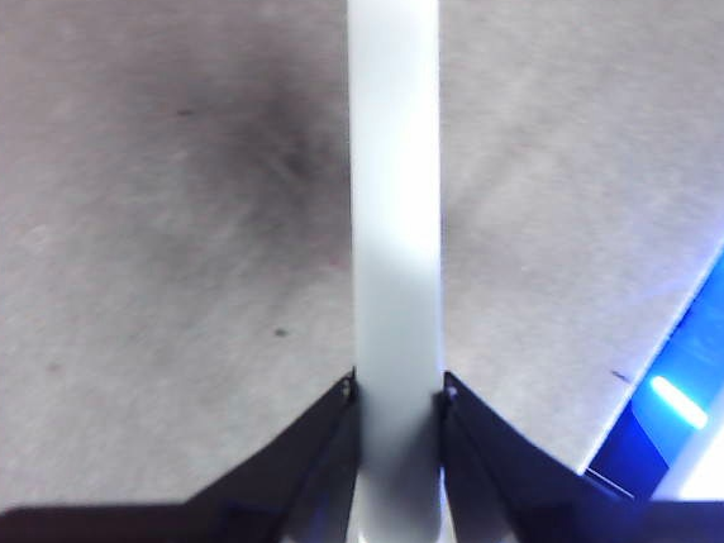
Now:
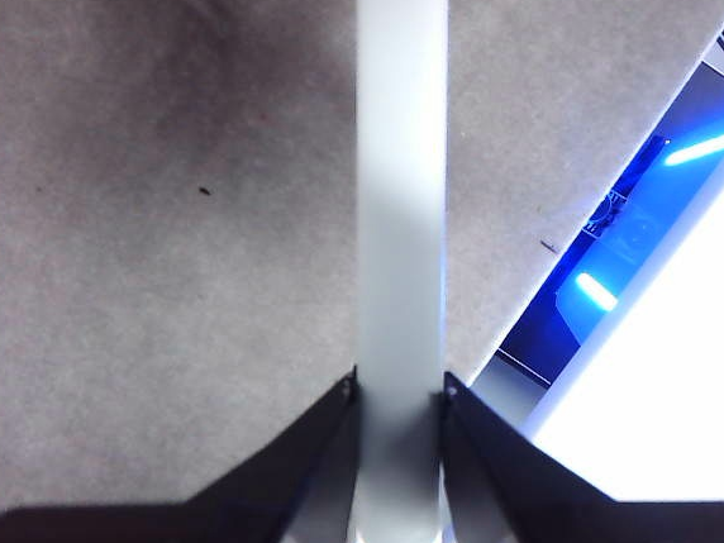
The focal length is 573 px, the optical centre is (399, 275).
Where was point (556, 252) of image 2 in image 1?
[629, 381]
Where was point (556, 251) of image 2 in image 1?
[629, 380]
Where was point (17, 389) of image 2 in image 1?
hidden
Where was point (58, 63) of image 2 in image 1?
[156, 225]
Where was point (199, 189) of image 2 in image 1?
[276, 331]
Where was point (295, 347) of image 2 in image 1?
hidden
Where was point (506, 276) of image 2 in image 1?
[580, 408]
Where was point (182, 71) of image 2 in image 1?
[263, 226]
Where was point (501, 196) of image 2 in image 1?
[567, 327]
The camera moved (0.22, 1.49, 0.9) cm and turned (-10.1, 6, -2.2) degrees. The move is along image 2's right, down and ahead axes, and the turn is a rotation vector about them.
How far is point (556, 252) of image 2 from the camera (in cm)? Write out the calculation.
In image 1: (629, 381)
Lens distortion: small
Without the rotation = (629, 381) rotated by (10.1, -6, 2.2) degrees = (556, 284)
Shift in y = 284 - 252 = 32 px
Pixels from centre = 284 - 275 = 9 px
Depth = (focal length * move down - pixels from centre * move ahead) / shift = (573 * 1.49 - 9 * 0.9) / 32 = (853.77 - 8.1) / 32 = 845.67 / 32 = 26.4 cm
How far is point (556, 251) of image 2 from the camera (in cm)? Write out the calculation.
In image 1: (629, 380)
Lens distortion: small
Without the rotation = (629, 380) rotated by (10.1, -6, 2.2) degrees = (556, 283)
Shift in y = 283 - 251 = 32 px
Pixels from centre = 283 - 275 = 8 px
Depth = (focal length * move down - pixels from centre * move ahead) / shift = (573 * 1.49 - 8 * 0.9) / 32 = (853.77 - 7.2) / 32 = 846.57 / 32 = 26.5 cm
